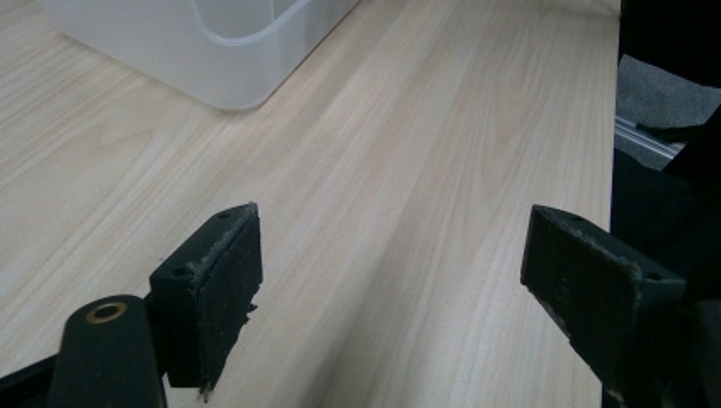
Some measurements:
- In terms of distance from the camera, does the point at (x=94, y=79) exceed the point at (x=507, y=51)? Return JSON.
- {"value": false}
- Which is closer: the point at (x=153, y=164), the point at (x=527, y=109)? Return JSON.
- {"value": "point at (x=153, y=164)"}
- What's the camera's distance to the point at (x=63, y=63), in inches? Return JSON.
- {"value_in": 7.6}
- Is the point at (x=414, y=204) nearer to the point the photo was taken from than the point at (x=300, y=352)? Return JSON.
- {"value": false}
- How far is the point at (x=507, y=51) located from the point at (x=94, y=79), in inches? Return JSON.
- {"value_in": 10.4}
